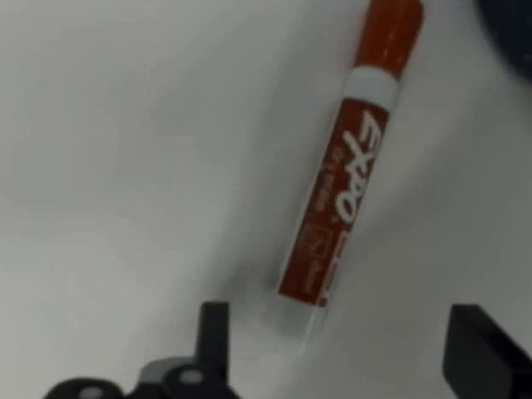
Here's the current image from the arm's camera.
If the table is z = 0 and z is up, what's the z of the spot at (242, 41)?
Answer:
about 0.0 cm
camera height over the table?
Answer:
about 19.2 cm
